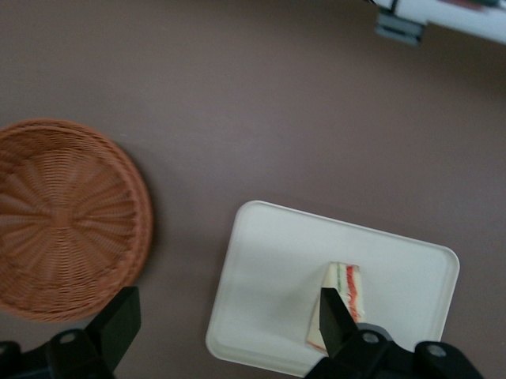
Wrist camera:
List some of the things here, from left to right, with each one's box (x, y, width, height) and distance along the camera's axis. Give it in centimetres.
brown wicker basket: [0, 119, 153, 202], 47.3 cm
white rectangular tray: [206, 201, 253, 176], 50.0 cm

